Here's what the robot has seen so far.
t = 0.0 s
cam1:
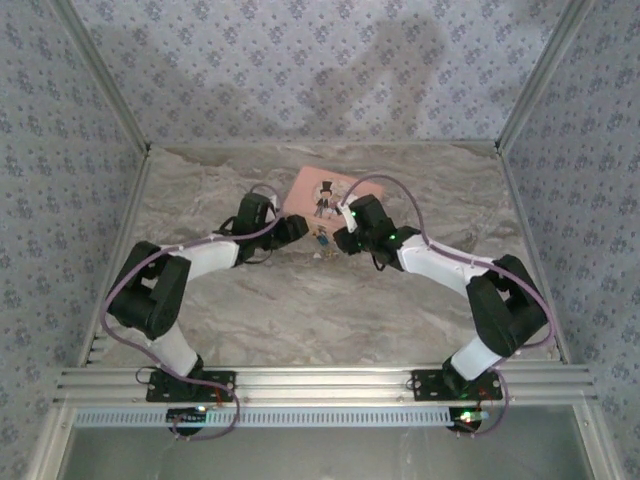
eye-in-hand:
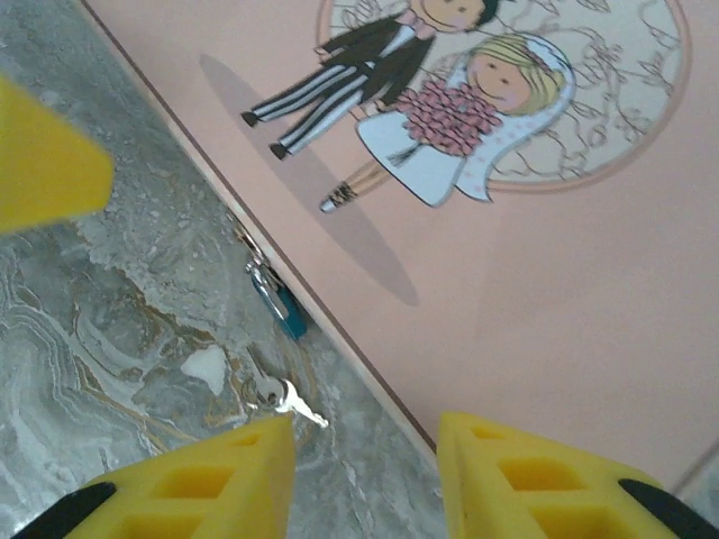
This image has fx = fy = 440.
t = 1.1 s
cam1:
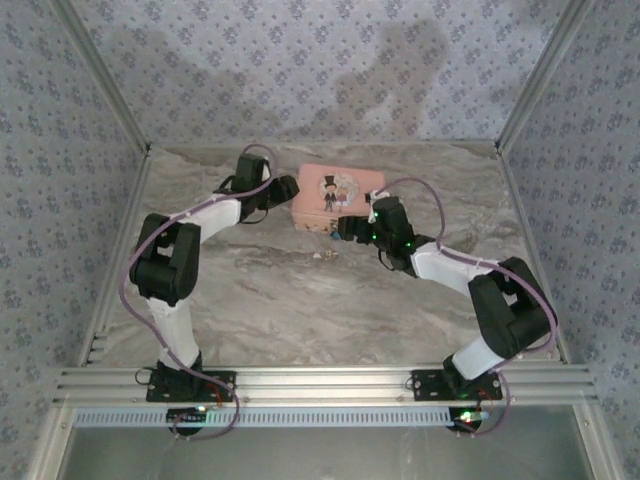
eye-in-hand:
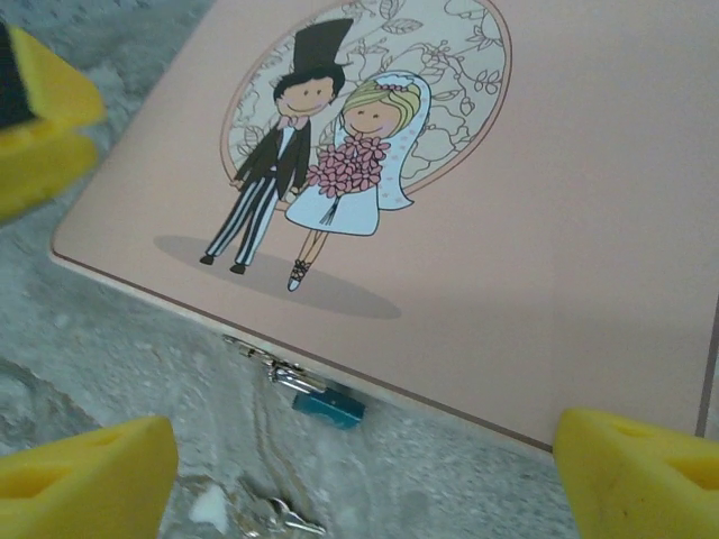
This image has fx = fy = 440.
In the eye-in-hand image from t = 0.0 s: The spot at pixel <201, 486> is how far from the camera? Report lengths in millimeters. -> Looking through the camera, the spot at pixel <201, 486> is about 73 mm away.
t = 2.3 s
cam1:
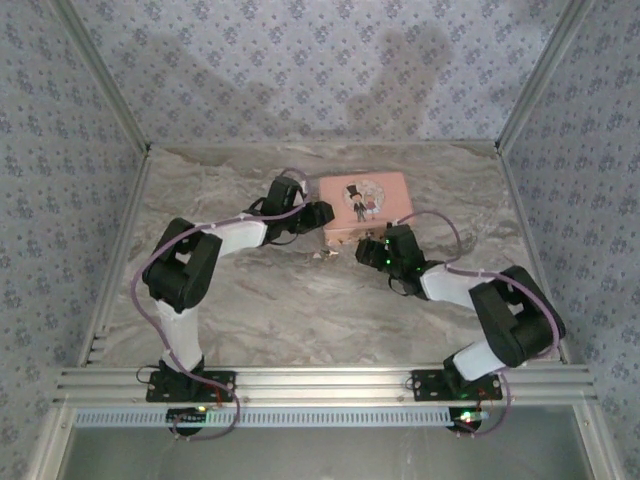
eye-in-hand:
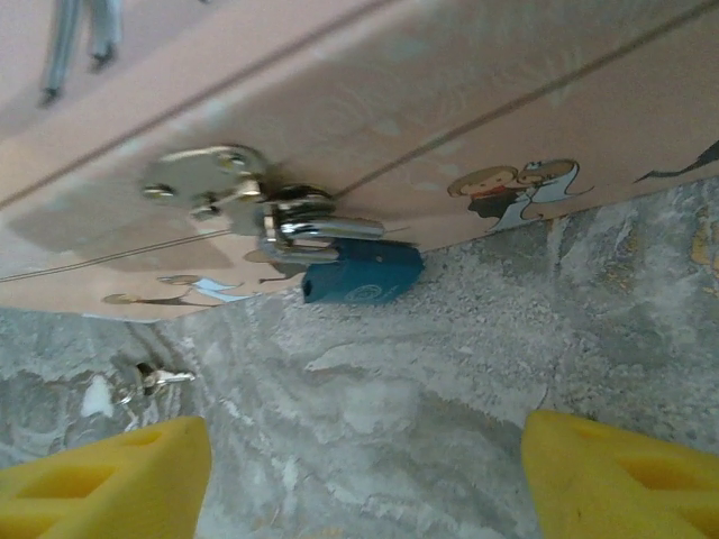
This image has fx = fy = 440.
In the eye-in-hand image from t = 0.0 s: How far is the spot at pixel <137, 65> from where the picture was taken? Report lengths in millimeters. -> The depth of the spot at pixel <137, 65> is 139 mm.
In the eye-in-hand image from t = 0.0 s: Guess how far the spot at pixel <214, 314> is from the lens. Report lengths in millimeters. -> Measured from the camera, the spot at pixel <214, 314> is 201 mm away.
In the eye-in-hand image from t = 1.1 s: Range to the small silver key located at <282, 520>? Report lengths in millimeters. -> The range from the camera to the small silver key located at <282, 520> is 191 mm.
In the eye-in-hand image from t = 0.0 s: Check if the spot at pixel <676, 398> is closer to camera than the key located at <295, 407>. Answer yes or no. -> Yes
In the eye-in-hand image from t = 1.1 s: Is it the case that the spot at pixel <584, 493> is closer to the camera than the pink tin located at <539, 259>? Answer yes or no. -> Yes
